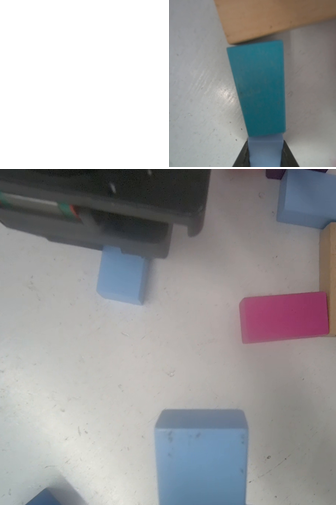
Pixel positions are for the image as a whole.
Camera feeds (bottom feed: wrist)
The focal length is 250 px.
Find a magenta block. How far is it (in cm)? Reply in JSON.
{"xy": [284, 317], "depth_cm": 16.7}
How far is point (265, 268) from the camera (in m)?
0.18
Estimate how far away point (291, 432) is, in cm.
18.7
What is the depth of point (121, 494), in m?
0.18
